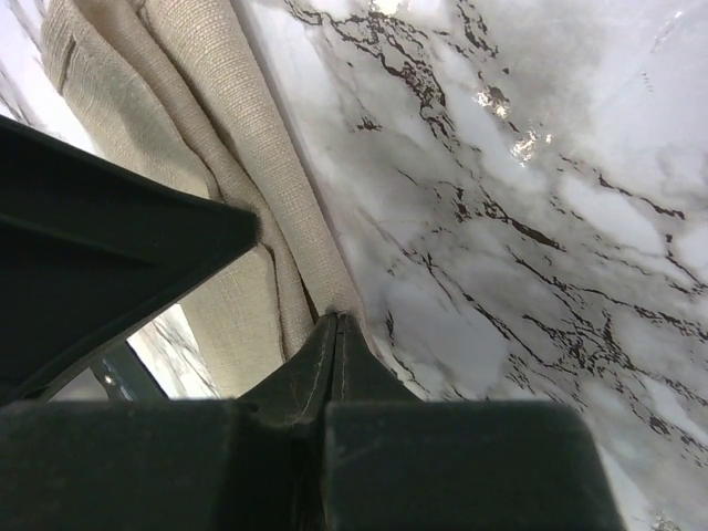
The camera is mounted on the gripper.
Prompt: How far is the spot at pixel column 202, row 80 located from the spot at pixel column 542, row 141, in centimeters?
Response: 10.2 cm

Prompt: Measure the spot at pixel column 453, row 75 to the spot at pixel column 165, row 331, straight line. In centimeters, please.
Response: 24.1 cm

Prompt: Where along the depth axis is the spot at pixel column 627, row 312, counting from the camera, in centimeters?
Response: 9.6 cm

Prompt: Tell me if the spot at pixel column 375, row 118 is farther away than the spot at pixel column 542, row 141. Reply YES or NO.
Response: YES

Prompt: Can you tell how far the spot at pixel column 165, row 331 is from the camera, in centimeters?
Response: 27.4 cm

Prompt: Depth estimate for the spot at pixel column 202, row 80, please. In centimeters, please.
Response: 13.4 cm

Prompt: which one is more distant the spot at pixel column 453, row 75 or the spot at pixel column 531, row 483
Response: the spot at pixel column 453, row 75

